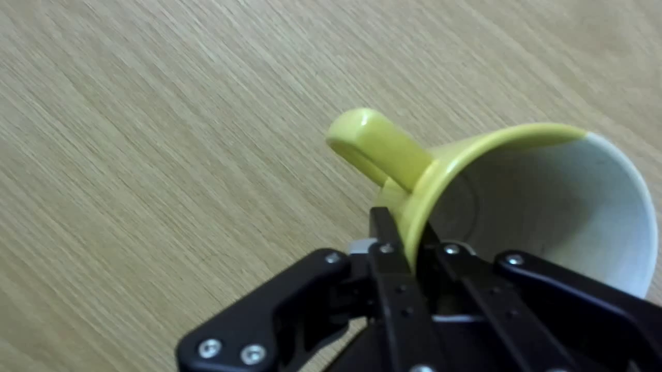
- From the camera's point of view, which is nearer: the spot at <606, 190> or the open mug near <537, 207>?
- The spot at <606, 190>
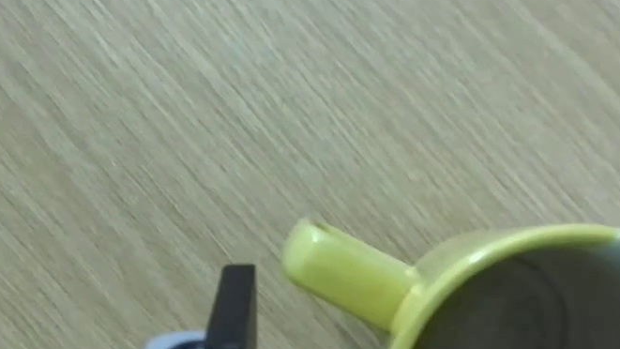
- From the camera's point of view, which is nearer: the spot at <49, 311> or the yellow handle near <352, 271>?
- The yellow handle near <352, 271>
